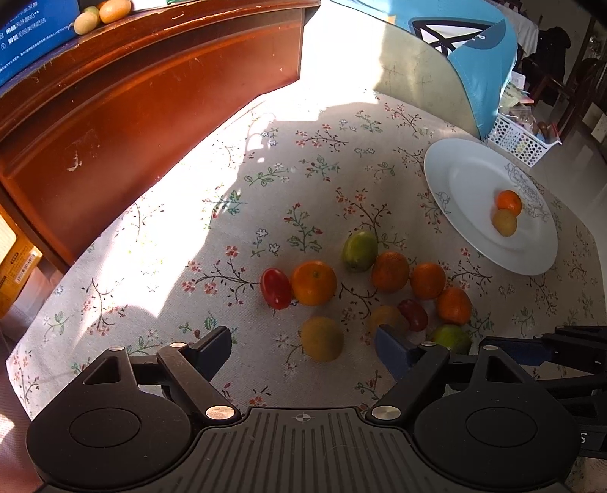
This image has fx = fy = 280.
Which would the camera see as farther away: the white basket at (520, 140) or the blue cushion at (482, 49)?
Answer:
the white basket
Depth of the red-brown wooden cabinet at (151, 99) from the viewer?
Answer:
20.7 centimetres
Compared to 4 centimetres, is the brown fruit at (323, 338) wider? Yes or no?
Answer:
no
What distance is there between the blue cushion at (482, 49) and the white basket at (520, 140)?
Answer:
99.5 centimetres
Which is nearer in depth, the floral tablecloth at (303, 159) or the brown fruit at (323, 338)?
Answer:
the brown fruit
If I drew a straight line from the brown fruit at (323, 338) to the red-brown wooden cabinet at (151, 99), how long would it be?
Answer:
25.7 centimetres
